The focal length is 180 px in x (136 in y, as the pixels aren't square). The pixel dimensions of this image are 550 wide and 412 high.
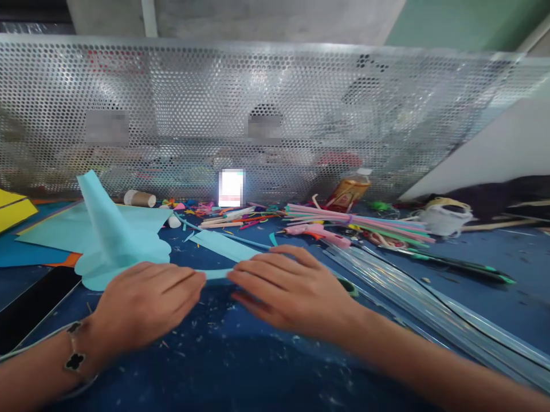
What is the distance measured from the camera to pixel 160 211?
0.407m

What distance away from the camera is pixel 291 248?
0.250 metres

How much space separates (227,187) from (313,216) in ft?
0.833

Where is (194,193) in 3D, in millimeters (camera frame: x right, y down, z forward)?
(-277, -62, 599)

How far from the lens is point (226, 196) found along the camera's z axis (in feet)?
1.728

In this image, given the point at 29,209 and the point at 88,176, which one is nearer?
the point at 88,176

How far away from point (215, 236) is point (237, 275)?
0.225 m

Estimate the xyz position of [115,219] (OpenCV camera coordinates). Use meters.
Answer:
(-0.222, 0.027, 0.200)

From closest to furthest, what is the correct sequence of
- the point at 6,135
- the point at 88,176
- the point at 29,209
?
1. the point at 88,176
2. the point at 29,209
3. the point at 6,135

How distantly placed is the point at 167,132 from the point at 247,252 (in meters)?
0.999

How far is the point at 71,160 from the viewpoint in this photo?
1.967 ft

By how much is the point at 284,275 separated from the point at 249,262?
41mm

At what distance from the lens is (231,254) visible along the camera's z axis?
379 mm

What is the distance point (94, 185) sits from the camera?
158 millimetres

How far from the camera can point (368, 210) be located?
2.390ft

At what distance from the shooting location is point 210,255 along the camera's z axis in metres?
0.363

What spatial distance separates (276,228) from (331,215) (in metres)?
0.150

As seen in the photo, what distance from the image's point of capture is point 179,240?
14.78 inches

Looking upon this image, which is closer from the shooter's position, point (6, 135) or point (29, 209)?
point (29, 209)

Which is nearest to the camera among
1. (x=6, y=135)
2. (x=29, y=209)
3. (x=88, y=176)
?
(x=88, y=176)

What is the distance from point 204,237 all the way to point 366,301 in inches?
12.58

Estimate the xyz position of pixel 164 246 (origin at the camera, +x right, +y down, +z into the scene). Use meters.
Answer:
(-0.223, 0.116, 0.327)
